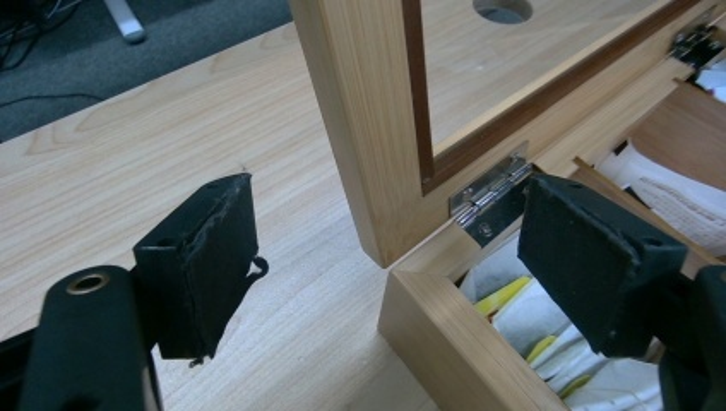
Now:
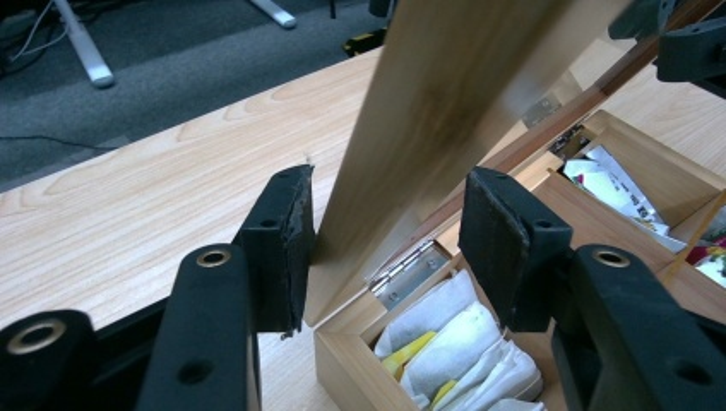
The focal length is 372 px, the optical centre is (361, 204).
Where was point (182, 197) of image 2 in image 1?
[219, 133]
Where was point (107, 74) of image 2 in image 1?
[137, 28]
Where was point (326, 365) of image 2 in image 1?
[398, 314]
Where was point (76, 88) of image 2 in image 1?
[109, 44]
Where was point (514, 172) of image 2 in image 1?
[628, 83]
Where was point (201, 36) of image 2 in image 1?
out of view
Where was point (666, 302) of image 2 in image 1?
on the gripper
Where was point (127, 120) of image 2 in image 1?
[160, 76]
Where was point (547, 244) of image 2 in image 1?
on the gripper
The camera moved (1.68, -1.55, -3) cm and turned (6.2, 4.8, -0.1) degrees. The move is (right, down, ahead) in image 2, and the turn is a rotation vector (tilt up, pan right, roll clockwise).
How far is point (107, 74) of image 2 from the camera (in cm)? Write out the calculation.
Same point in image 1: (137, 28)
Lens distortion: small
Corrected for the turn = (137, 28) rotated by (-6.2, -4.8, 0.1) degrees = (104, 67)
Parallax in y = 67 − 74 = -7 px, too small to triangulate
Depth by eye ≈ 129.3 cm
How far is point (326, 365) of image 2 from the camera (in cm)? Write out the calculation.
Same point in image 1: (398, 314)
Lens distortion: small
Corrected for the turn = (398, 314) rotated by (-6.2, -4.8, 0.1) degrees = (367, 359)
Parallax in x = 367 − 326 = 41 px
Pixels from centre = 367 − 361 = 6 px
Depth = (focal length × move right − pixels from centre × move ahead) ÷ parallax = (372 × 1.68 − 6 × (-3)) ÷ 41 = (624.96 − (-18)) ÷ 41 = 642.96 ÷ 41 = 15.7 cm
